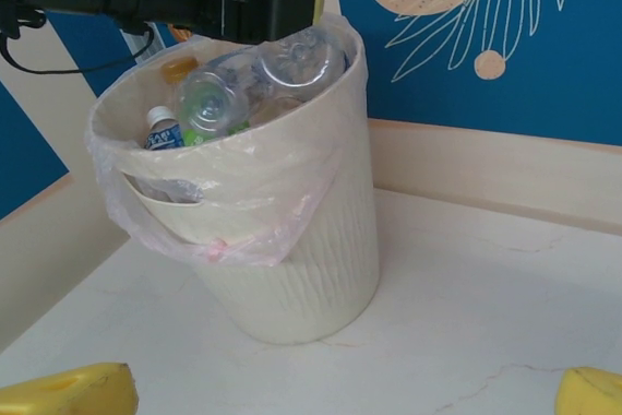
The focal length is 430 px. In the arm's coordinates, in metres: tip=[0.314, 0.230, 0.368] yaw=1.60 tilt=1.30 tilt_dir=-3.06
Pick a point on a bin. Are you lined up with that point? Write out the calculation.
Bin: pixel (308, 267)
Where the gripper would land if lowered vertically: below the picture
Error right in the picture ≈ -0.073 m
Error up in the picture ≈ 0.242 m
Picture right, in the arm's axes = (cos(yaw), sin(yaw)) = (cos(1.60), sin(1.60)) = (-0.029, 1.000)
Picture up, in the arm's axes = (-sin(yaw), cos(yaw)) = (-1.000, -0.029)
Move = error right × picture right + error up × picture up = -0.073 × (-0.029, 1.000) + 0.242 × (-1.000, -0.029) = (-0.240, -0.080) m
New position = tip + move = (0.314, 0.230) + (-0.240, -0.080) = (0.074, 0.150) m
Distance to move = √((-0.240)² + (-0.080)²) = 0.253 m
Lined up (within 0.02 m)? 0.253 ≥ 0.02, so no
